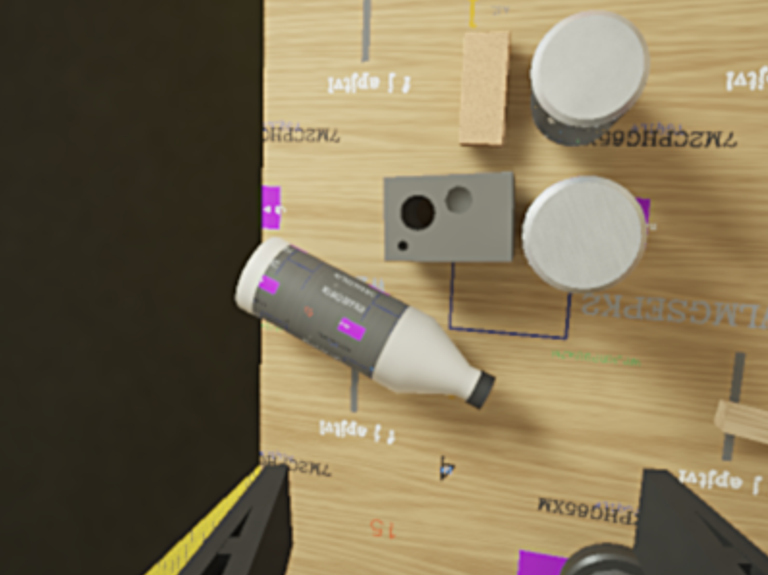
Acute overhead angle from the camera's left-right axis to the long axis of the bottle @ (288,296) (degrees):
25°
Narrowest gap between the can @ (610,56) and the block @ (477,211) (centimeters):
4 cm
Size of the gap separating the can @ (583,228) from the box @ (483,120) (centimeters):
5 cm
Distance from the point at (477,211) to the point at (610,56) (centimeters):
13 cm
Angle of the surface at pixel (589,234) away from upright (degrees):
90°
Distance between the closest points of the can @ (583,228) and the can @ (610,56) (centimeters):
3 cm
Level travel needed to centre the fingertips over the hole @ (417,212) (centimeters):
9 cm
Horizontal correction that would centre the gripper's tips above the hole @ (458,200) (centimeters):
7 cm
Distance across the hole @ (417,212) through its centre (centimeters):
3 cm
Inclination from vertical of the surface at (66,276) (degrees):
0°
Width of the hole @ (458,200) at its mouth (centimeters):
2 cm
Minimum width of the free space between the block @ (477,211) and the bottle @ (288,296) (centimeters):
3 cm
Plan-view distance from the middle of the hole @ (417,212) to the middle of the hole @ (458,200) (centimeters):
3 cm
